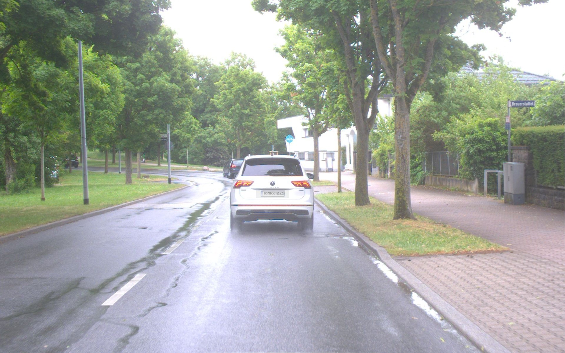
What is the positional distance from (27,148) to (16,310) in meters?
41.4

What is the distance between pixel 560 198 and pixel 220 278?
50.2 feet

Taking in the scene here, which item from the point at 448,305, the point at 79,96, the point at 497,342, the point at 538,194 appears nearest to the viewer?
the point at 497,342

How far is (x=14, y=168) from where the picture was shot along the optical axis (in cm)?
5600

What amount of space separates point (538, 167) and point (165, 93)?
3219 cm

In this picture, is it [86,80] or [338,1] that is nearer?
[338,1]

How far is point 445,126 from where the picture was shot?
4198 centimetres

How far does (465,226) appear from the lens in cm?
1957

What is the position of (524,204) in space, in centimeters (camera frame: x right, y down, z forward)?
(651, 83, 2691)

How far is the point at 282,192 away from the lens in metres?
20.7

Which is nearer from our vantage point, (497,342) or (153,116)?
(497,342)

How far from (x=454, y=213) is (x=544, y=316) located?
1503cm

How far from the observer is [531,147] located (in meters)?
28.5

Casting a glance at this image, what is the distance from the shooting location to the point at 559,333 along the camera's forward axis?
8.41 meters

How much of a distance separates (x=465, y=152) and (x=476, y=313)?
30247mm

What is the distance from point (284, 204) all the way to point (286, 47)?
120 feet

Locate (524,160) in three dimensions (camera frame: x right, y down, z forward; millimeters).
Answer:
(6742, -331, 27917)

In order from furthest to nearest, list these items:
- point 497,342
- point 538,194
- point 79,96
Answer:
point 79,96
point 538,194
point 497,342

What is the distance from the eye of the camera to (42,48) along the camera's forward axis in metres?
31.6

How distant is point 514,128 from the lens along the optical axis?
1355 inches

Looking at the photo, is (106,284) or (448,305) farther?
(106,284)

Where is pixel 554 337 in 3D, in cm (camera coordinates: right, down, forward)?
(225, 134, 830)

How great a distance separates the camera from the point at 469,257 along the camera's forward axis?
14.5 meters
